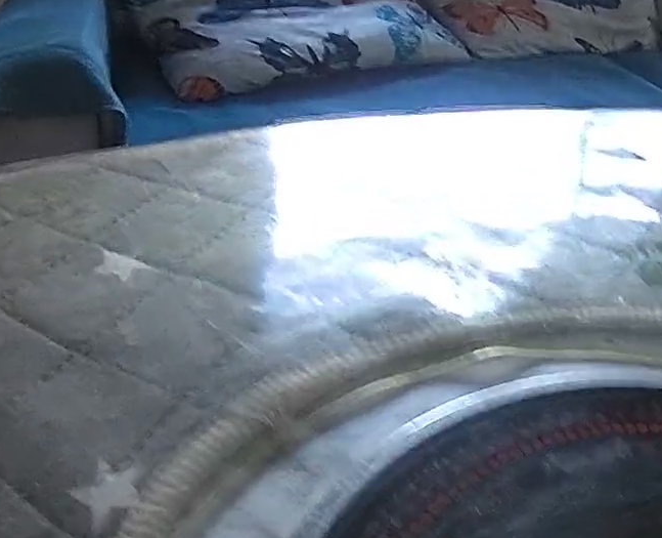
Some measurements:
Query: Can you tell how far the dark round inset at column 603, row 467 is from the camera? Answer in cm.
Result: around 22 cm
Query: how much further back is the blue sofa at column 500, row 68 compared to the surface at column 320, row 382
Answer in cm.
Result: around 127 cm
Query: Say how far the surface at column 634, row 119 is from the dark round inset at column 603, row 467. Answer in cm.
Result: around 30 cm
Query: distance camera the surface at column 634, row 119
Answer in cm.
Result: around 44 cm
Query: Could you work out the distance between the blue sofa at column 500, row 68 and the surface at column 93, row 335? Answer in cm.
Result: around 139 cm
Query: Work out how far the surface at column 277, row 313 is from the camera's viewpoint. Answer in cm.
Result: around 28 cm
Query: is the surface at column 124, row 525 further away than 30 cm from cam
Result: no
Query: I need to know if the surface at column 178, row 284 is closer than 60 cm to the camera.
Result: yes
